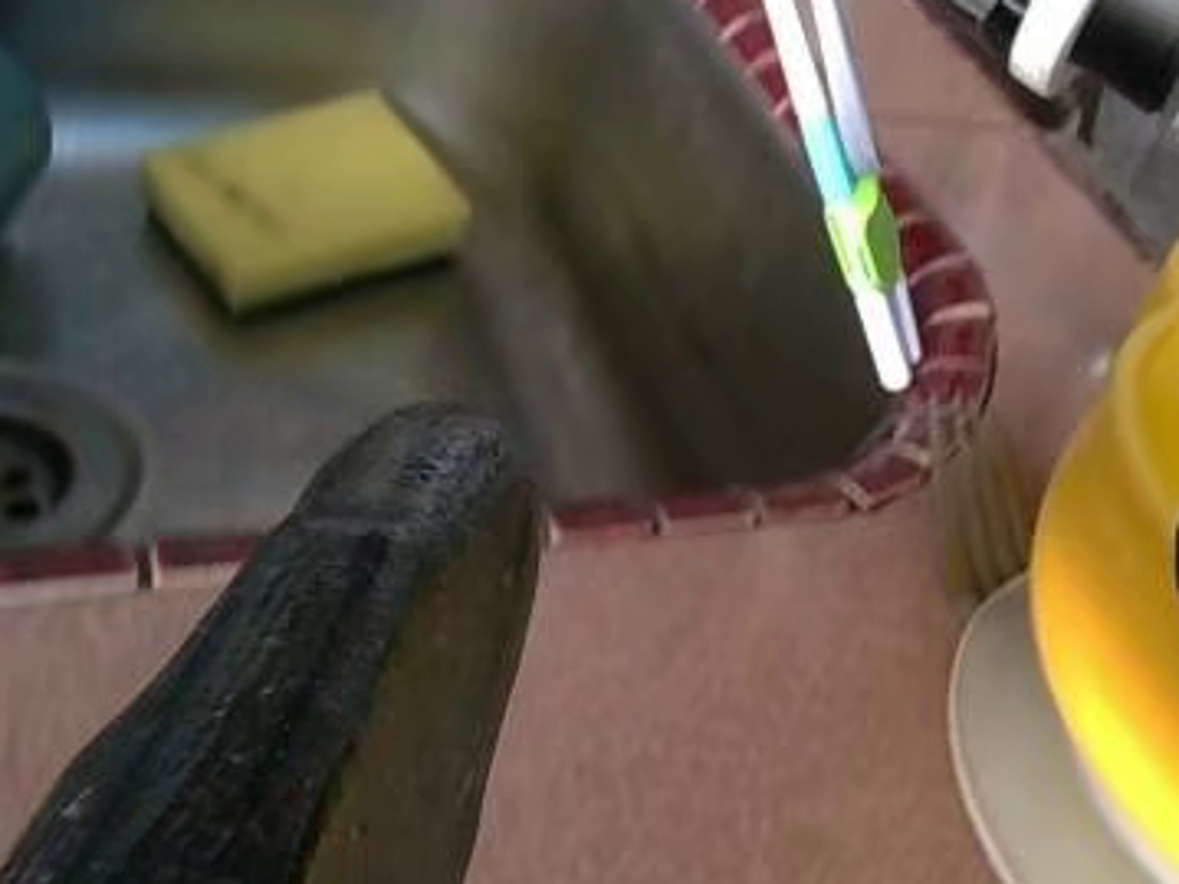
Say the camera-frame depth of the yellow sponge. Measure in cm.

The estimated depth of the yellow sponge from the camera is 45.3 cm.

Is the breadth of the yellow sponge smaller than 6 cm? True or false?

false

